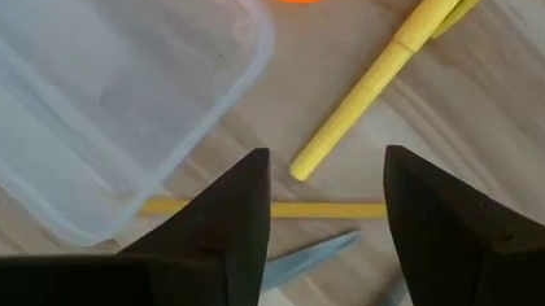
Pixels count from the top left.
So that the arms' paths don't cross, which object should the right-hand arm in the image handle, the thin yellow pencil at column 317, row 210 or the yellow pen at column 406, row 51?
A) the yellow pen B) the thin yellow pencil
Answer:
A
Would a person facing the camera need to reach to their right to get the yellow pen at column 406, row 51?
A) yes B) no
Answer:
B
